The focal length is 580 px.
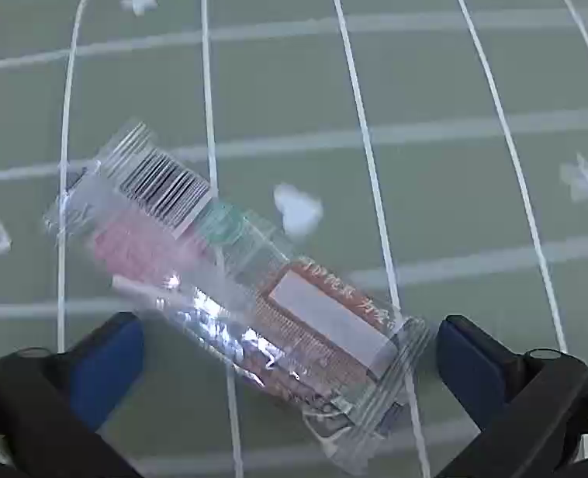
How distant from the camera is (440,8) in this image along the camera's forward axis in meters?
0.209

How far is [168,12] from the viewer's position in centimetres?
20.6

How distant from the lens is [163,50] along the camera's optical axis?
7.82 inches

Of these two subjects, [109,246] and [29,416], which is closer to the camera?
[29,416]

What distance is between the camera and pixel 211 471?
14.8 centimetres

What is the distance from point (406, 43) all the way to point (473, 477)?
17.2cm

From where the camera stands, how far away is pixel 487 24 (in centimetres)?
20.6

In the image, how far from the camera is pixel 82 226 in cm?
17.3

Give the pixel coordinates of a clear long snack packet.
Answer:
(234, 292)

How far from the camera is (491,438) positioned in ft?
0.229

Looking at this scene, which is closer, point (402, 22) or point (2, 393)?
point (2, 393)

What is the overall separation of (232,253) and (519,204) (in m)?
0.093

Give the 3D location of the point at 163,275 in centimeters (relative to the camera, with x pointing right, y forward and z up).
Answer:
(-3.8, 16.8, -1.1)

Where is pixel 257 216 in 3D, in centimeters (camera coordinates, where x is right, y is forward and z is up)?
(-1.1, 17.6, 0.7)

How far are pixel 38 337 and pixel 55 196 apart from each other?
4.7 cm

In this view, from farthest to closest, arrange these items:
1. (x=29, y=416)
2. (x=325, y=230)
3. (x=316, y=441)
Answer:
1. (x=325, y=230)
2. (x=316, y=441)
3. (x=29, y=416)

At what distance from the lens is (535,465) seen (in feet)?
0.213

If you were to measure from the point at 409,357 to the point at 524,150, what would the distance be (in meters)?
0.082
